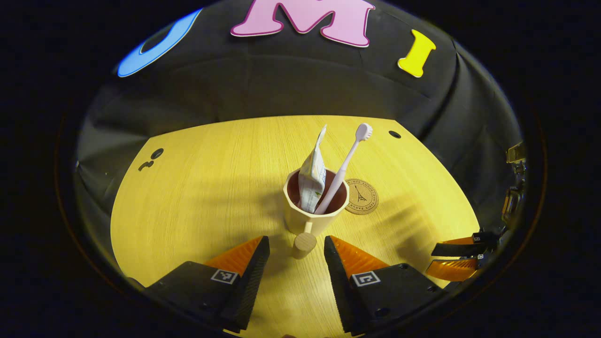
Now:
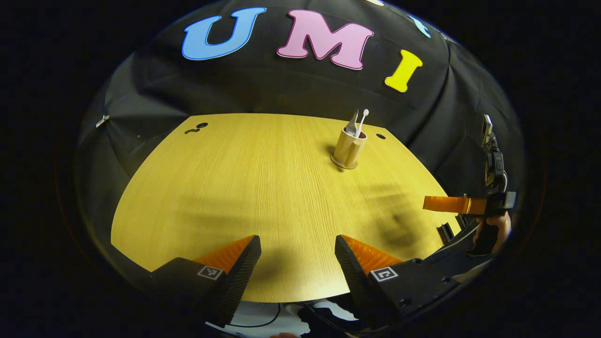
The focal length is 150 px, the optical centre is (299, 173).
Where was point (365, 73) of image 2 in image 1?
[373, 52]
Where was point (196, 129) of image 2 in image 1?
[150, 161]
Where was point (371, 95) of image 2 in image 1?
[380, 80]
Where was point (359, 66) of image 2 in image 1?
[365, 43]
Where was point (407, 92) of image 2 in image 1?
[422, 78]
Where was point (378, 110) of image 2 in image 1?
[389, 99]
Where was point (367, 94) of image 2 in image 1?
[376, 79]
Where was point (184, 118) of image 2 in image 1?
[142, 143]
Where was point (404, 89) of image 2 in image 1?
[419, 74]
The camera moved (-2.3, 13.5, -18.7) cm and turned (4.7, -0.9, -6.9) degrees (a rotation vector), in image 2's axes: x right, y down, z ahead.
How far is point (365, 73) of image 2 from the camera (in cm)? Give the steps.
In image 1: (373, 52)
Lens distortion: too large to triangulate
Depth: about 46.1 cm
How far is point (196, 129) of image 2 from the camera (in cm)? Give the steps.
In image 1: (150, 161)
Lens distortion: too large to triangulate
Depth: about 49.6 cm
